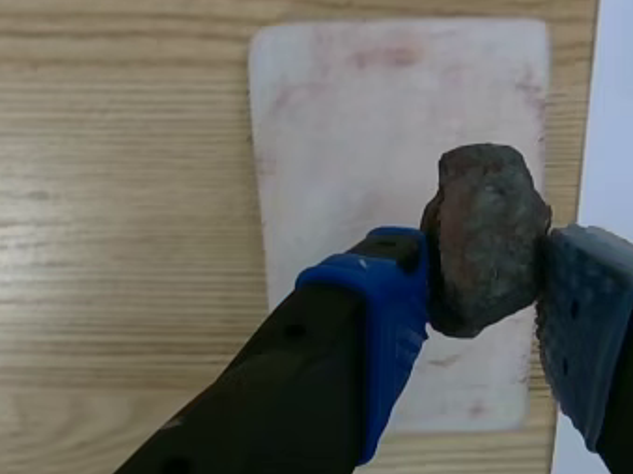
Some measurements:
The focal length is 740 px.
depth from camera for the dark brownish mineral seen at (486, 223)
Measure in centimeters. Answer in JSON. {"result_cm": 12.3}
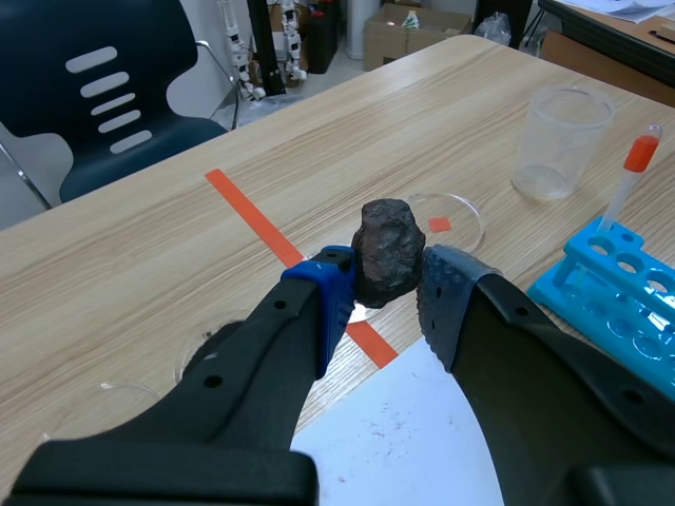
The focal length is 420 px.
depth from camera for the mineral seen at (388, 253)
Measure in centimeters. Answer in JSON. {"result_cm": 13.6}
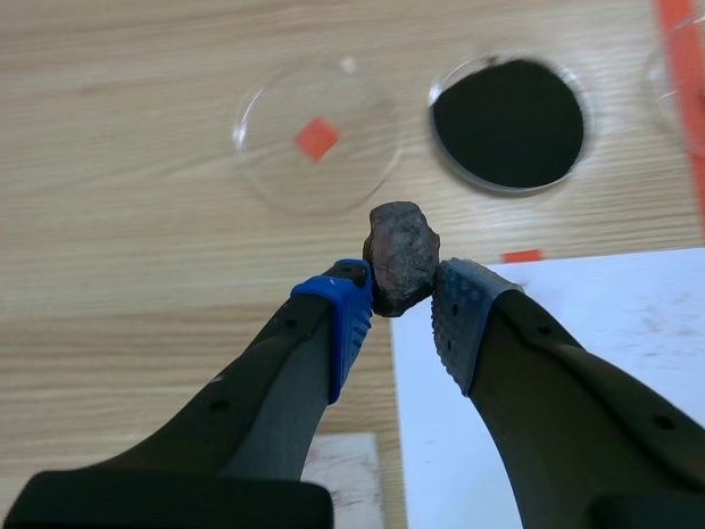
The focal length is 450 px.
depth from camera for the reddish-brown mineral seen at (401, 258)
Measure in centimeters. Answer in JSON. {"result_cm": 12.8}
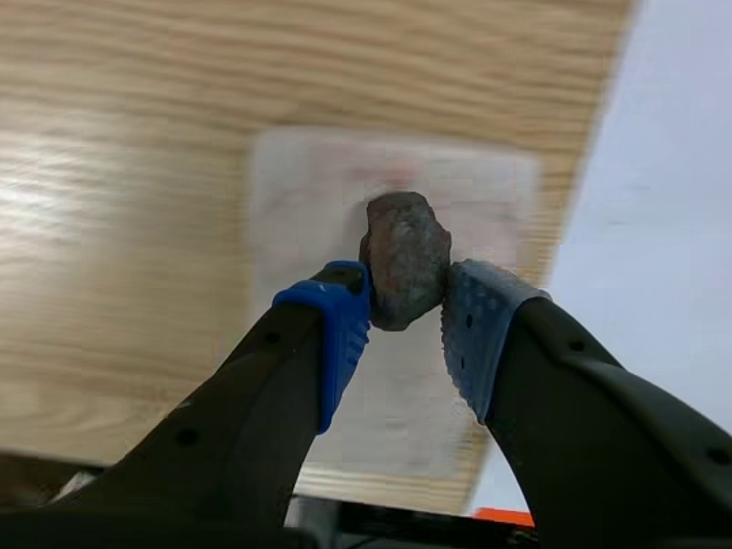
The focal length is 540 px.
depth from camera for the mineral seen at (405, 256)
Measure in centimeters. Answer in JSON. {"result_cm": 12.7}
